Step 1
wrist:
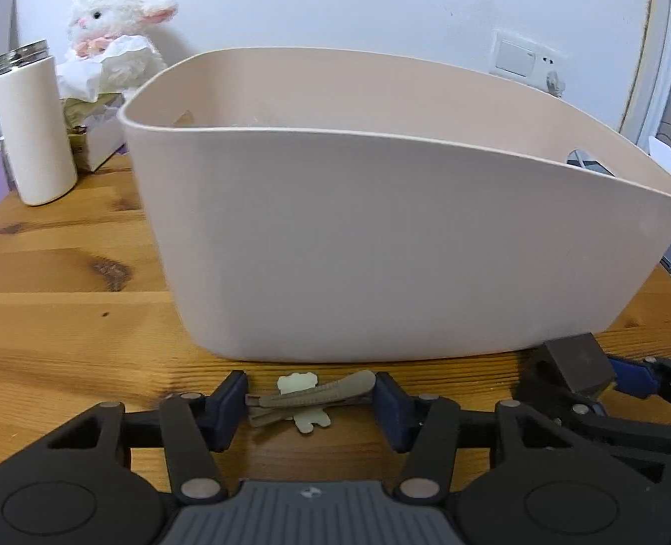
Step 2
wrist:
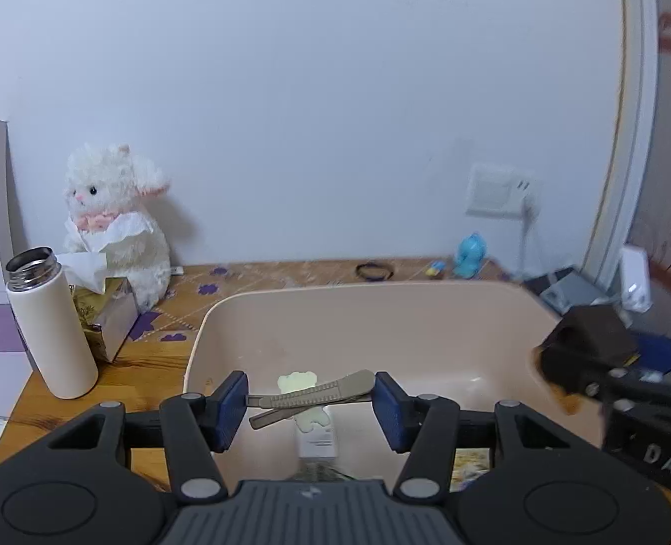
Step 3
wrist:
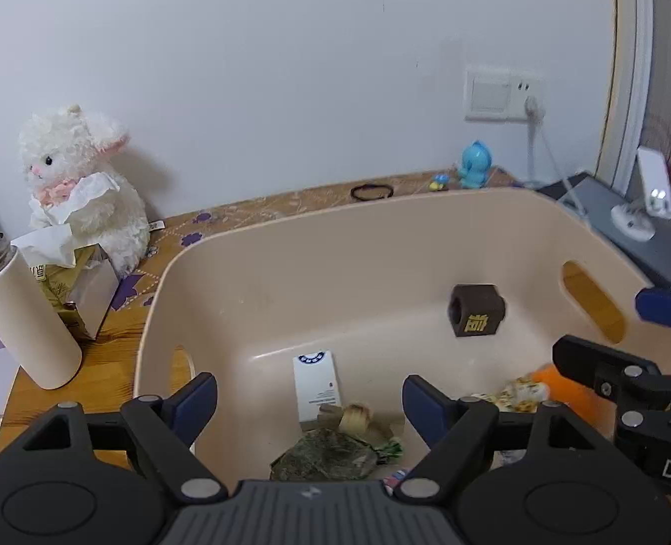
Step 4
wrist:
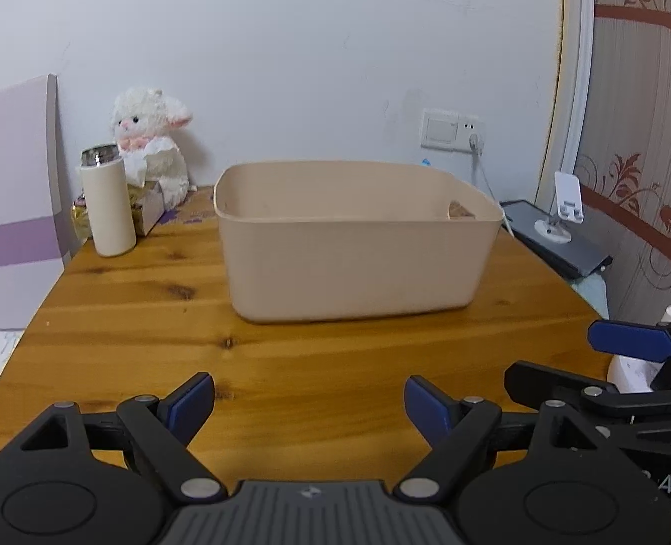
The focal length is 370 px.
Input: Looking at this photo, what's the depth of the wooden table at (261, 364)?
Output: 323 mm
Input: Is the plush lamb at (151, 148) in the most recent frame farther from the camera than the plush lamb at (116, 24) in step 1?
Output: yep
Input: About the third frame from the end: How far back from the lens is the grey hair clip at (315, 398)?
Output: 142 mm
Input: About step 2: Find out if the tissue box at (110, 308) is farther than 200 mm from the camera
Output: yep
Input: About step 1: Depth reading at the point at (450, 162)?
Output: 96 mm
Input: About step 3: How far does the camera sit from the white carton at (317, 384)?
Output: 270 mm
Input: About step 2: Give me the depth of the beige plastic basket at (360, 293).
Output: 322 mm
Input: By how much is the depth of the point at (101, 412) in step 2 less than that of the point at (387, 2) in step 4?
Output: 542 mm
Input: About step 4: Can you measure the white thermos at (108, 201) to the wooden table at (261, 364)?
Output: 319 mm
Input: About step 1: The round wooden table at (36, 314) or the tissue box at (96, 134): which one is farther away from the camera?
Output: the tissue box
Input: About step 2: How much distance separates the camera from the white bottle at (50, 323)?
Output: 270 mm
